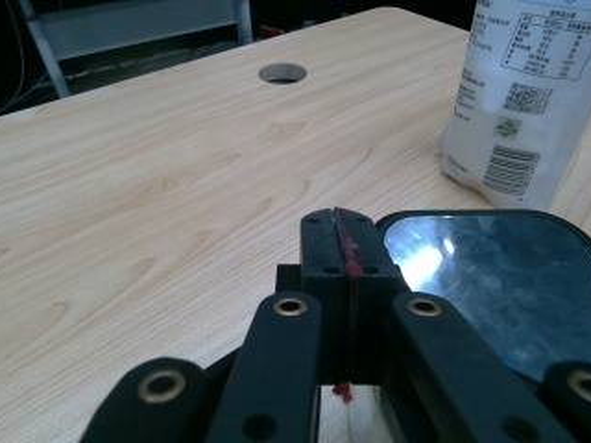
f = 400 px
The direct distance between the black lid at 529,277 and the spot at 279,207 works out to 18.3 cm.
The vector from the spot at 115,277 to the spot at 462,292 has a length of 19.2 cm.
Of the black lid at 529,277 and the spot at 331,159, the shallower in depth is the black lid at 529,277.
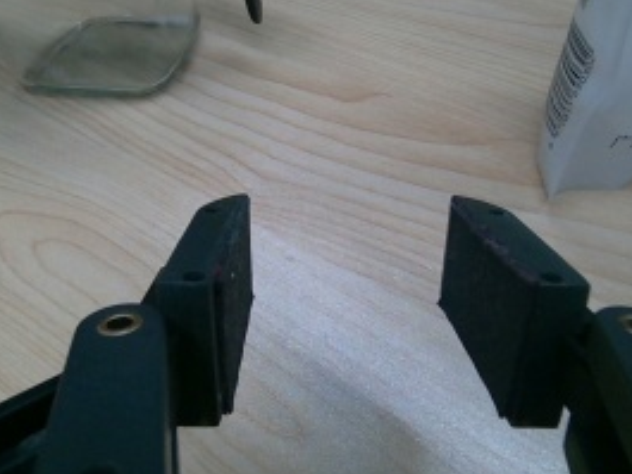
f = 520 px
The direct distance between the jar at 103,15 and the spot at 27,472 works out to 18.1 cm.
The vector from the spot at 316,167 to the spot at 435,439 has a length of 9.7 cm.
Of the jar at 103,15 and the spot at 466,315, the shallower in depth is the spot at 466,315.
